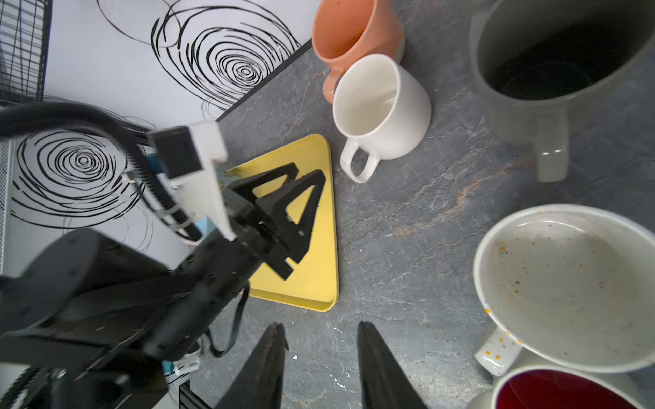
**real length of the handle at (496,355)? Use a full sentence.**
At its longest, the handle at (496,355) measures roughly 28 mm.

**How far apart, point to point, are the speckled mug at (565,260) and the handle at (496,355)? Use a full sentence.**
The vector from the speckled mug at (565,260) to the handle at (496,355) has a length of 105 mm.

